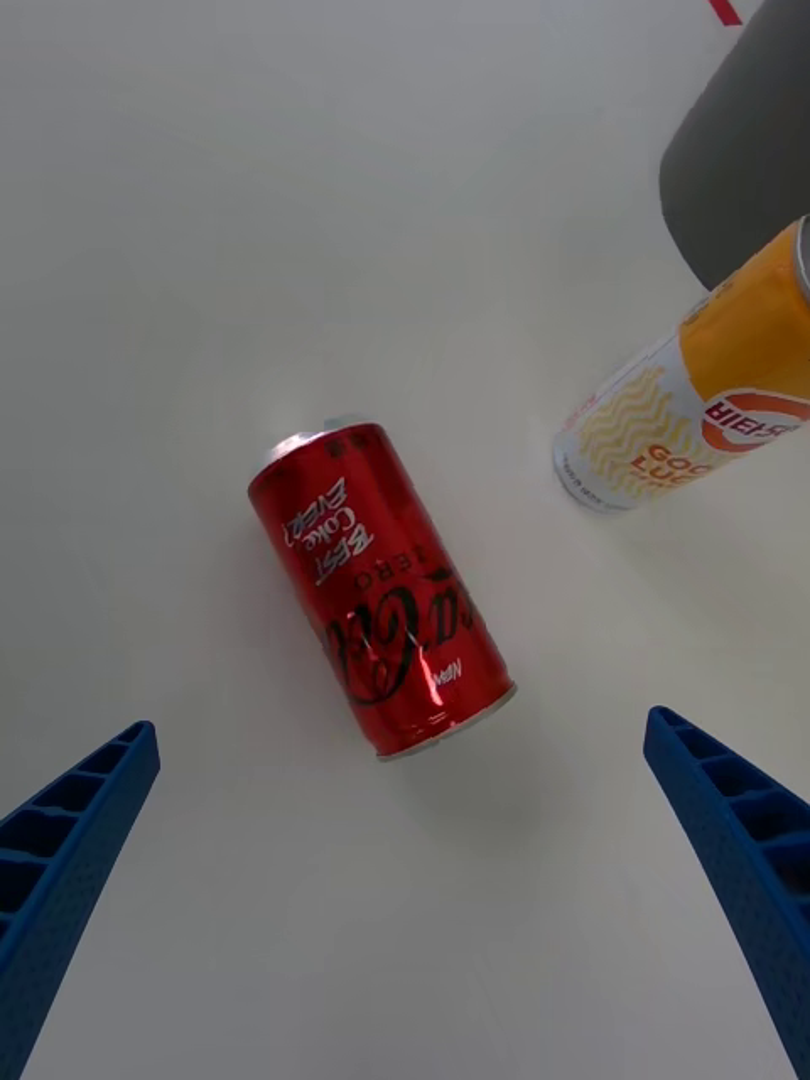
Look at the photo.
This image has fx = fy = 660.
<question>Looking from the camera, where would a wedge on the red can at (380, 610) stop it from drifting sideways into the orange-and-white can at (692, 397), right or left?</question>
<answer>right</answer>
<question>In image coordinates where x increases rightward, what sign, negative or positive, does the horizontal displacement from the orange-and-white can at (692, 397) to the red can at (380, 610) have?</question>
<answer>negative</answer>
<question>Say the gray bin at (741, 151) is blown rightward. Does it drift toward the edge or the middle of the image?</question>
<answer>the edge</answer>
